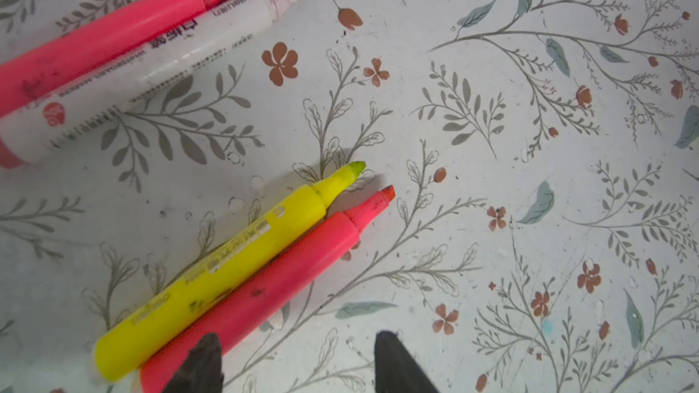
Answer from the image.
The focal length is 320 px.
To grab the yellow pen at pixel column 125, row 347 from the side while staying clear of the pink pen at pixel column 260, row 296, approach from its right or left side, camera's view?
left
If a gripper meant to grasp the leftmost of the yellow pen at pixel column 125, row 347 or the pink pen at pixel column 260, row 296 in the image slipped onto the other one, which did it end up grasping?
the pink pen
